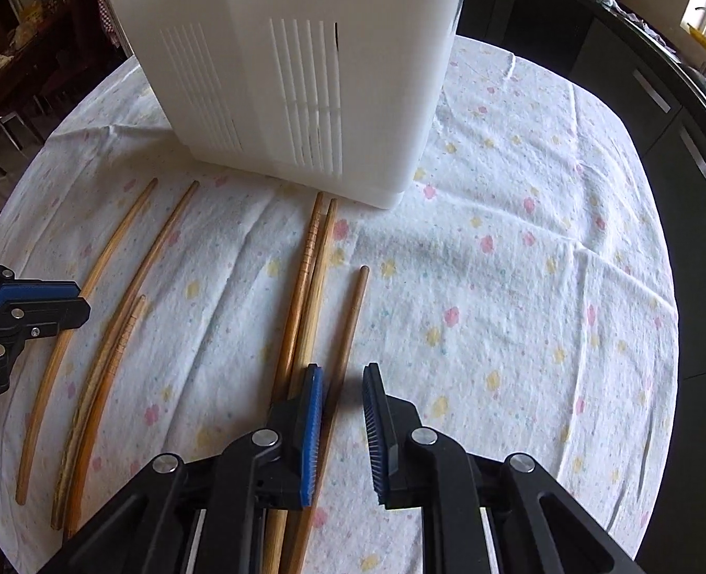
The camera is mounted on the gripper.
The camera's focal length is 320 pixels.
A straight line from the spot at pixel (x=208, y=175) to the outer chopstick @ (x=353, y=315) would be 117 mm long.
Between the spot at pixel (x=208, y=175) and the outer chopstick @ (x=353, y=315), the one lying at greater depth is the spot at pixel (x=208, y=175).
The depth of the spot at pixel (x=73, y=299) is 120 mm.
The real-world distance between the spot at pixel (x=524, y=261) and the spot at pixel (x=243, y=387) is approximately 147 mm.
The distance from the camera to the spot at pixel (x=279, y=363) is 126 mm.
